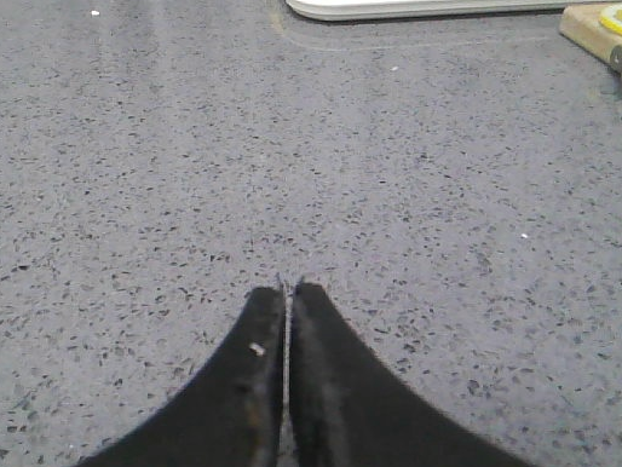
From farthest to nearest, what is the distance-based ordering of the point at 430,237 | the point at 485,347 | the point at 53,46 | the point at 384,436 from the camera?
the point at 53,46 → the point at 430,237 → the point at 485,347 → the point at 384,436

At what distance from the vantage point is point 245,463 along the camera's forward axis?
65 mm

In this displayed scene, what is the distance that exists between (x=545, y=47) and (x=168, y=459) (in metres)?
0.352

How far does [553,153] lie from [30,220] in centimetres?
21.2

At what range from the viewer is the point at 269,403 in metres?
0.085

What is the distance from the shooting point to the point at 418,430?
72 mm

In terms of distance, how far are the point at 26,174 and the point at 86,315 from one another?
0.297 ft

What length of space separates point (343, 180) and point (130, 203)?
0.084m

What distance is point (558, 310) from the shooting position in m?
0.185

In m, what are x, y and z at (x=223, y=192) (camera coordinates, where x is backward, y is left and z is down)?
(-0.230, 0.034, -0.016)

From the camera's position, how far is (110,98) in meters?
0.294

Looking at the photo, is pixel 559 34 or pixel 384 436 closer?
pixel 384 436

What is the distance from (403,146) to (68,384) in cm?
16.5

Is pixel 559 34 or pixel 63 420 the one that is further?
pixel 559 34

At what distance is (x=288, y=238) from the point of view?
0.209 meters

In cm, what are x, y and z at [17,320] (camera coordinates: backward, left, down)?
(-17.7, 8.8, 2.6)

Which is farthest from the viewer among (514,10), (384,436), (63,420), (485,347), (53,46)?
(514,10)

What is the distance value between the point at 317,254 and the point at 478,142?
105mm

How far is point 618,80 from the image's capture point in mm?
316

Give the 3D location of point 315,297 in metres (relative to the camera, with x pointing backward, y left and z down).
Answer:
(-0.114, -0.001, 0.012)

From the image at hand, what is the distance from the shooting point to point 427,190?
0.233 m

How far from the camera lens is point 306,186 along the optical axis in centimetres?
23.4

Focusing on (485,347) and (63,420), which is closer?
(63,420)
